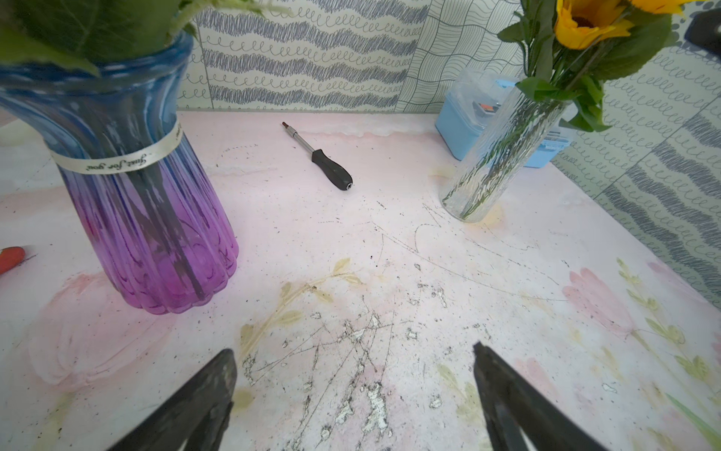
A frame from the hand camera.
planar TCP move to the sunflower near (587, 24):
221 mm right, then 135 mm up
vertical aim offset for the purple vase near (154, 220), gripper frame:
10 mm up
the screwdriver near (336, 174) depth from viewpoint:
397 mm
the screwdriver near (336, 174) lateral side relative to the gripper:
Left
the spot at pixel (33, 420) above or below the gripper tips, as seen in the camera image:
Below
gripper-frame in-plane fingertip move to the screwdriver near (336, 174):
29 mm left, then 32 mm down
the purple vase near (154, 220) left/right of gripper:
Left
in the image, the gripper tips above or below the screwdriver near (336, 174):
Below
